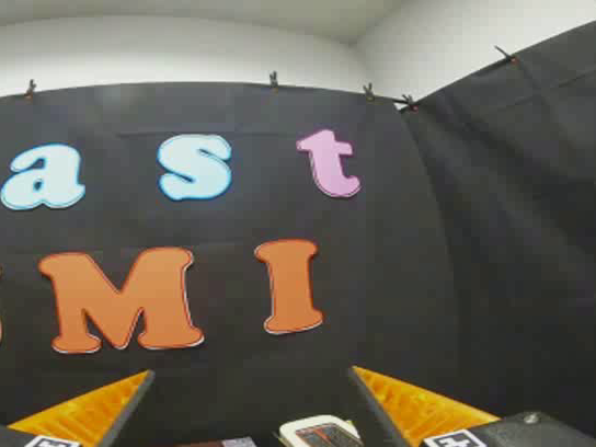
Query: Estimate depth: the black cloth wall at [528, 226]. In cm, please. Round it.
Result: 107 cm
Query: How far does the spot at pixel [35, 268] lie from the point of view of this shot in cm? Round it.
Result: 79 cm
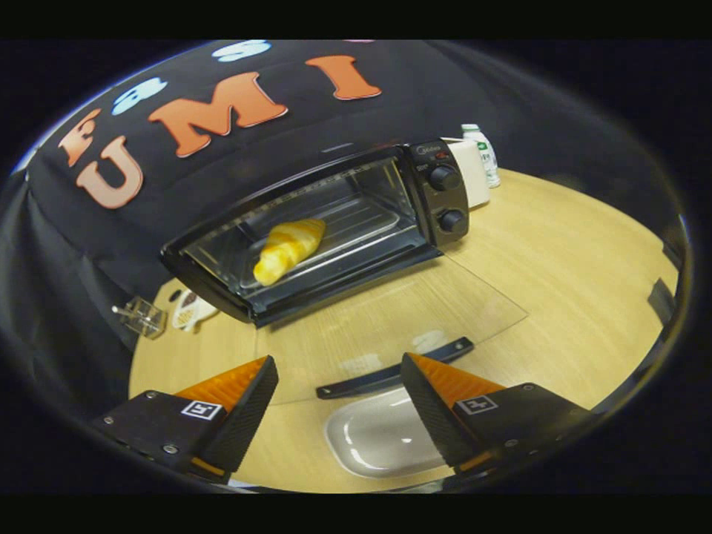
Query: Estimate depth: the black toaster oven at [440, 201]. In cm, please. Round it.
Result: 27 cm
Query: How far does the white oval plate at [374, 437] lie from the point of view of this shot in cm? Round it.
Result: 16 cm
